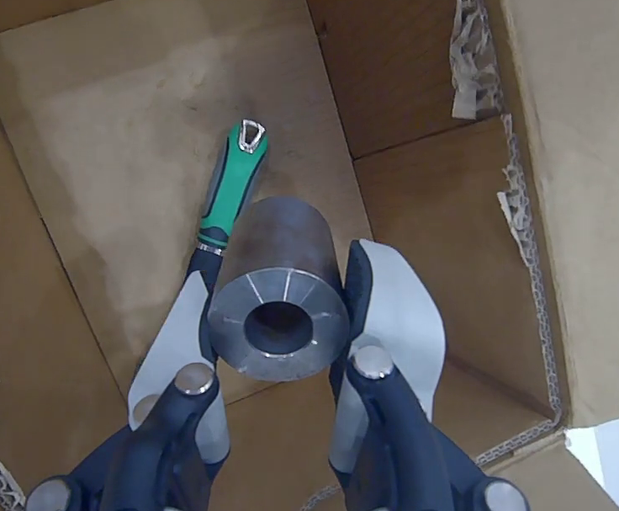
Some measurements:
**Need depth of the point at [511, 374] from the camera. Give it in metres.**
I'd say 0.216 m.

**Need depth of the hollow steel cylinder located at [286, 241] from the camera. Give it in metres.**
I'd say 0.117 m.

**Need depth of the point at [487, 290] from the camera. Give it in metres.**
I'd say 0.213 m.

